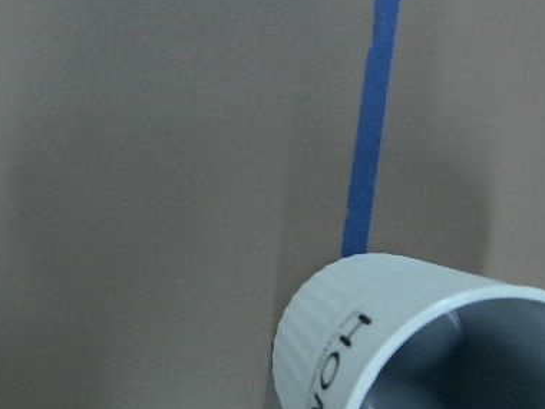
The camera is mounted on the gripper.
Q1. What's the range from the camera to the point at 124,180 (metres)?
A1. about 0.237 m

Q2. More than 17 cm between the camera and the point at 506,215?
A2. yes

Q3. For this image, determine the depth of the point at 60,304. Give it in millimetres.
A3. about 236 mm

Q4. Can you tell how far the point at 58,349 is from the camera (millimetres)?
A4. about 237 mm

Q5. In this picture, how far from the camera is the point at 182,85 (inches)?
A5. about 9.4 in

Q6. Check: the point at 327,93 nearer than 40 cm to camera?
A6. yes

